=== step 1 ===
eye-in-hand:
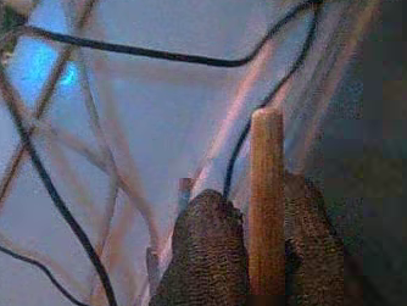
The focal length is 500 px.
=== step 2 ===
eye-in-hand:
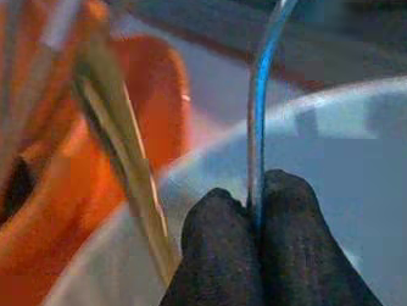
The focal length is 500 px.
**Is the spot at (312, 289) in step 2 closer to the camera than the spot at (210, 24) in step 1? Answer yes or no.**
yes

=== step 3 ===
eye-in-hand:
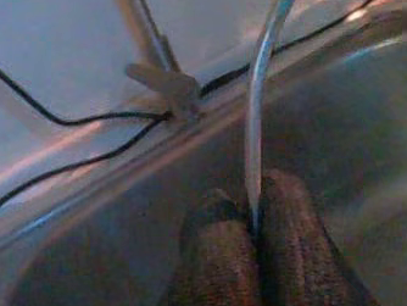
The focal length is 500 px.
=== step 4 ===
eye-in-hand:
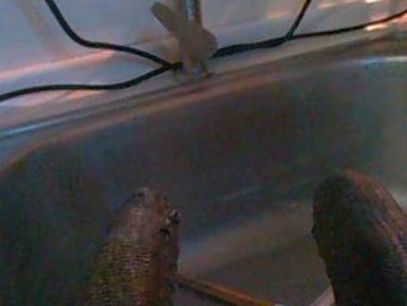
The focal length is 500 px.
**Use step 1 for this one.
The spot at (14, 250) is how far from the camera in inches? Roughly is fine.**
about 18 inches

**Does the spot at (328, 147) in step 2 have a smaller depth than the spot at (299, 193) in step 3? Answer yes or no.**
no

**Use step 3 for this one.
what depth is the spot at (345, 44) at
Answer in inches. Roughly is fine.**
about 21 inches

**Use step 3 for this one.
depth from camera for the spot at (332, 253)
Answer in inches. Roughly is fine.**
about 3 inches

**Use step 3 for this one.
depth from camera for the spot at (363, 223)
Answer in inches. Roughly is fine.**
about 21 inches

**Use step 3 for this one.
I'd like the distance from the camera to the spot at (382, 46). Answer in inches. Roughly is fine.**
about 20 inches

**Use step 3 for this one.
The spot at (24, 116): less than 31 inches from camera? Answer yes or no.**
yes

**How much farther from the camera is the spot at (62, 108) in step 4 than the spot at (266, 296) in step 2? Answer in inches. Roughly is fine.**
16 inches

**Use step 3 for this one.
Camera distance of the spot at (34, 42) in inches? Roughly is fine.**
about 18 inches

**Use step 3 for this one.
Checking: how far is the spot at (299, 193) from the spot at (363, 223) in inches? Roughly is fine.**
about 19 inches

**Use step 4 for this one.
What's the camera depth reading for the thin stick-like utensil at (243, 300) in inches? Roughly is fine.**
about 18 inches

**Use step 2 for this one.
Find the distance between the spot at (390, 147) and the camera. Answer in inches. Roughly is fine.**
about 5 inches

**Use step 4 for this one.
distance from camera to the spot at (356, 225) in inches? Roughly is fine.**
about 3 inches

